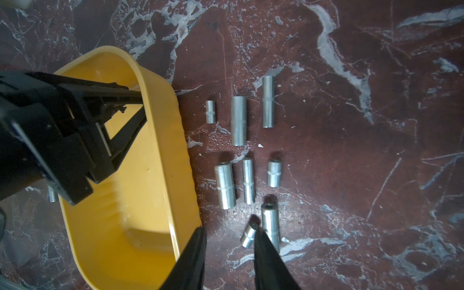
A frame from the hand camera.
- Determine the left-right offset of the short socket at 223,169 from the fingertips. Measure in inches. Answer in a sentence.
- That's 0.3 in left.
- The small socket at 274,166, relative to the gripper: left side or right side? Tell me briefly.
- Looks like right.
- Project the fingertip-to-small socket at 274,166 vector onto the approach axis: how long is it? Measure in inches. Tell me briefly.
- The small socket at 274,166: 3.0 in.
